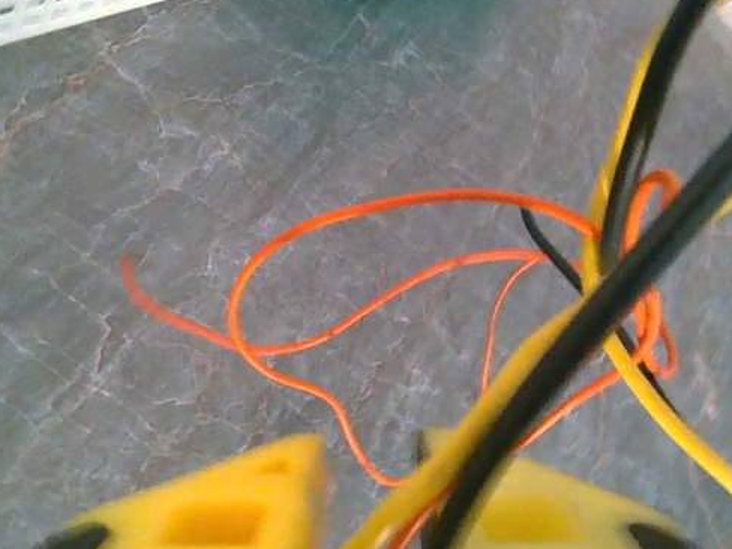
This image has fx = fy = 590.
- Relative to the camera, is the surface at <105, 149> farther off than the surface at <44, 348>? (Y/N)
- Y
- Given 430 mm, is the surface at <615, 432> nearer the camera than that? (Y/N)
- Y
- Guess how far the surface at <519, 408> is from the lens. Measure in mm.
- approximately 61 mm
